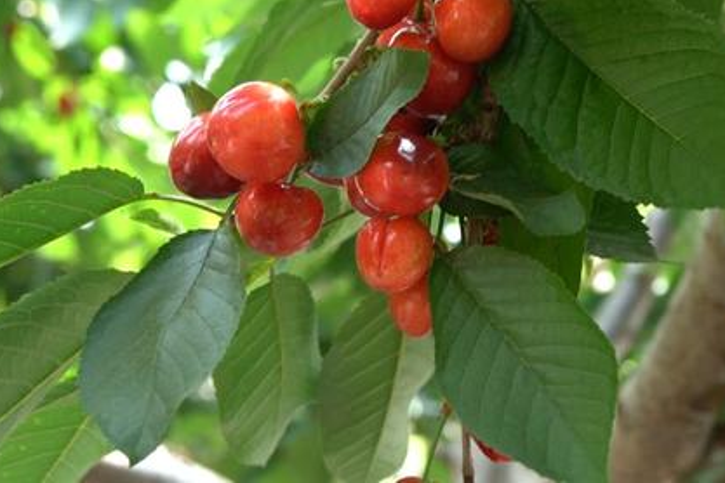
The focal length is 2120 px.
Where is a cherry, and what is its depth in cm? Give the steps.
Position in the image: (256, 132)
Opposite edges: (242, 84), (273, 181)
Apparent span = √((273 − 242)² + (181 − 84)²) = 102 px
Physical span ≈ 2.3 cm
Distance = focal length × physical span / apparent span = 2120 × 2.3 / 102 = 47.8 cm
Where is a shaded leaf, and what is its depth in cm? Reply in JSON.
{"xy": [630, 94], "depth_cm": 48.8}
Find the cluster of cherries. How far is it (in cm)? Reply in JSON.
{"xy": [395, 158], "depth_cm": 47.3}
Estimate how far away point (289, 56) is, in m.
0.656
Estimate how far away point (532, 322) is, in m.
0.476
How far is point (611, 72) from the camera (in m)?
0.491
